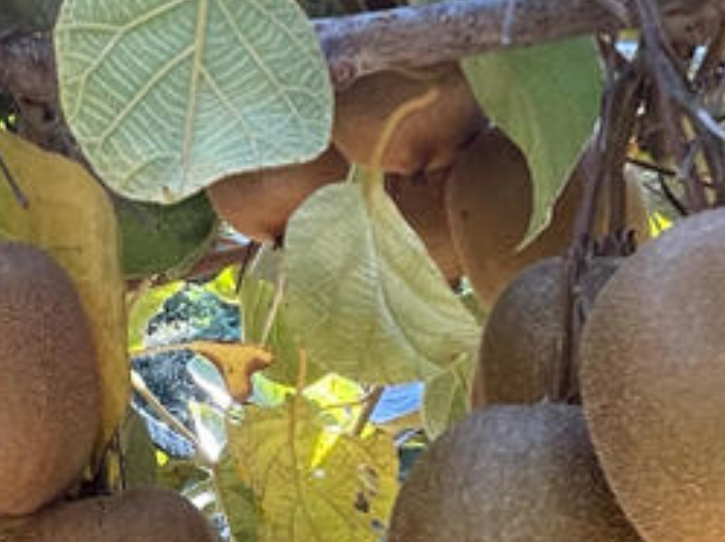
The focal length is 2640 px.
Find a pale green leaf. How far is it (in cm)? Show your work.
Pixel: (187, 71)
Endpoints: (56, 21), (330, 120)
Span in the image = sqrt((330 - 56)**2 + (120 - 21)**2) = 291 px
True span ~ 5.2 cm
Distance = focal length * true span / span in the image = 2640 * 5.2 / 291 = 47.2 cm
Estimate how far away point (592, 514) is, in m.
0.444
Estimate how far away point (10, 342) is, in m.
0.476
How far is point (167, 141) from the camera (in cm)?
47.5
